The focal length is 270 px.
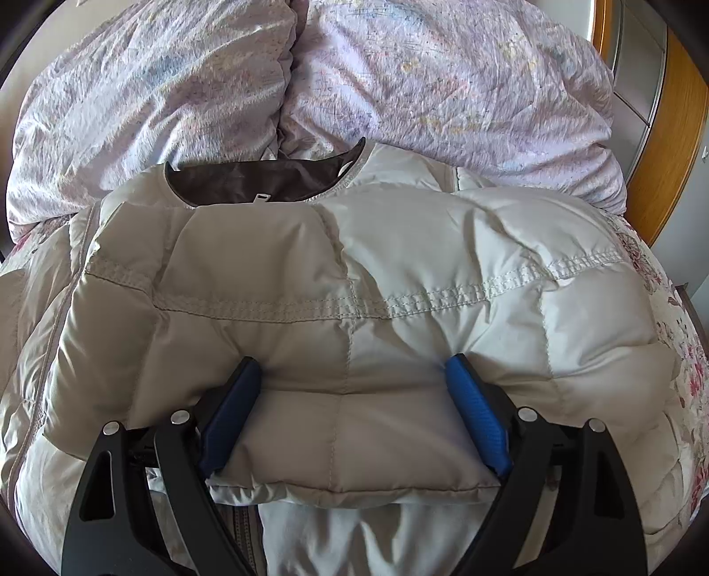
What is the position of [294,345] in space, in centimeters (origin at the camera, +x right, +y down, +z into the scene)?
(-2.4, 2.4, 11.0)

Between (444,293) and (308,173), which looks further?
(308,173)

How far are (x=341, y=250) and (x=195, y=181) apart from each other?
16.9cm

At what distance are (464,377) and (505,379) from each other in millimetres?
25

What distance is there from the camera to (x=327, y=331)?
111 mm

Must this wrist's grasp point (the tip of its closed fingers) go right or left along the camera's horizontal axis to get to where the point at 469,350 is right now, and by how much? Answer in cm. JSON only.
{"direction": "right", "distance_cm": 5.2}

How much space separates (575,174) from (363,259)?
354mm

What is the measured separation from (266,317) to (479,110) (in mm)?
295

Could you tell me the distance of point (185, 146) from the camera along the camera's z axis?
0.678 ft

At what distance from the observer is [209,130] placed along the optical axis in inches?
8.12

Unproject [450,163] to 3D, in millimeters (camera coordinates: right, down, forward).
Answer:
(105, -135, 261)

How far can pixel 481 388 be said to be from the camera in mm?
85

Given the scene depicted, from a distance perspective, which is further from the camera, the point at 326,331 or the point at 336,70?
the point at 336,70

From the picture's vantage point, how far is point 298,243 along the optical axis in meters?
0.125

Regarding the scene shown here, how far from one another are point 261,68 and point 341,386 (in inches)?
11.91

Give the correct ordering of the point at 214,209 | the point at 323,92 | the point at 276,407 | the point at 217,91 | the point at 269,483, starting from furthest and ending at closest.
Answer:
the point at 323,92, the point at 217,91, the point at 214,209, the point at 276,407, the point at 269,483

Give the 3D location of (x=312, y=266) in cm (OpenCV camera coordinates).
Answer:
(-1.8, -1.0, 12.1)

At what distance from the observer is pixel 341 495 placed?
0.067 m

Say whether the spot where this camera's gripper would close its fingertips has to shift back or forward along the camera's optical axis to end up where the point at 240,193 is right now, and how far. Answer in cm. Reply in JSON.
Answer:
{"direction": "forward", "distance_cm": 6.9}

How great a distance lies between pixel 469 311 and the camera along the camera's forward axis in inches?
4.56

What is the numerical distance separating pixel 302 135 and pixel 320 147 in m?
0.024

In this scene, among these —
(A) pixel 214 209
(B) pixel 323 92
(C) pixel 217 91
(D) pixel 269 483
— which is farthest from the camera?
(B) pixel 323 92

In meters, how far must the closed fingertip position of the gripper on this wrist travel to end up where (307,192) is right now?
0.141

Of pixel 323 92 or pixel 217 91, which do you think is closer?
pixel 217 91

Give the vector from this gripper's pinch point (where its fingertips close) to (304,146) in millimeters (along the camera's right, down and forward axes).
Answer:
(-53, -186, 128)

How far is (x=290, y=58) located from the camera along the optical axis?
221 millimetres

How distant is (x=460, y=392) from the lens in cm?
9.6
